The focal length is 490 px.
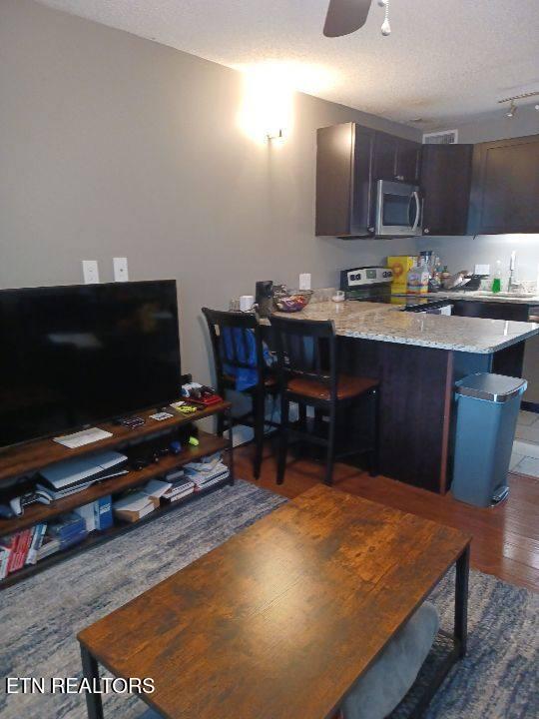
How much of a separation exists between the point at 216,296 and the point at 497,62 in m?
2.20

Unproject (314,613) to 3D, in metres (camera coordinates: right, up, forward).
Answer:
(0.11, -0.62, 1.19)

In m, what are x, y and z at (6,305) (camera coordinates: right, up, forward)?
(-1.03, 0.21, 1.90)

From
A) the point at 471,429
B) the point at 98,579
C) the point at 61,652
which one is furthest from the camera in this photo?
the point at 471,429

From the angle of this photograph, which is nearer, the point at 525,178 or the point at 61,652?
the point at 61,652

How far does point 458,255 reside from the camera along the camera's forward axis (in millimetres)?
4793

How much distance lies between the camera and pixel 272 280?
354 centimetres

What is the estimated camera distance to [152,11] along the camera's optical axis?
2.23 m

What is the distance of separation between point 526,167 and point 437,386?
2497 millimetres

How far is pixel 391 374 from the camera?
278 centimetres

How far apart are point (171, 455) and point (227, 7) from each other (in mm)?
2130

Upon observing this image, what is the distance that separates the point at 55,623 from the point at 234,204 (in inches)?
97.3

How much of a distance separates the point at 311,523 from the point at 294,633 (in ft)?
1.49

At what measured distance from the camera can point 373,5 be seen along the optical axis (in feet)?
7.09

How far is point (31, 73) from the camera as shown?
2160mm

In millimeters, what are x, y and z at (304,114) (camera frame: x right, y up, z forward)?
(258, 1786, 3553)

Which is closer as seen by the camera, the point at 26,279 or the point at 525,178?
the point at 26,279

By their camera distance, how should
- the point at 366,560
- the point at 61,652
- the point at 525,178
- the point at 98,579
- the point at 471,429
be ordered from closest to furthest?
the point at 366,560 < the point at 61,652 < the point at 98,579 < the point at 471,429 < the point at 525,178

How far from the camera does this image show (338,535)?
1.50 meters

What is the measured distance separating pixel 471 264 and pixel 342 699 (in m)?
4.45

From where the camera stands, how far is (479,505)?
2.55 m

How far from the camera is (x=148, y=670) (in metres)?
1.03

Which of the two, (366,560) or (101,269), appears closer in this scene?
(366,560)
